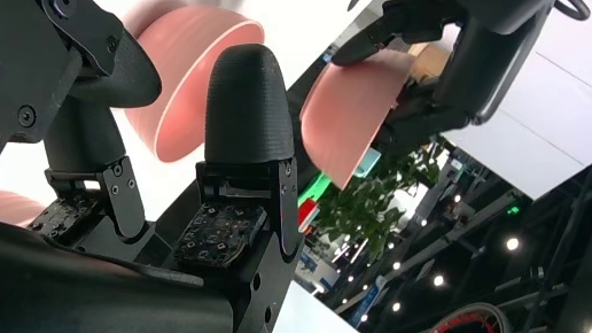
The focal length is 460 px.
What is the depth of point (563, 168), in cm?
226.0
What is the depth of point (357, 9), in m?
0.840
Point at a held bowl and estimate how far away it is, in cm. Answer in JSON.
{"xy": [363, 123], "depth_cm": 34.4}
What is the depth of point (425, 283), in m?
4.980
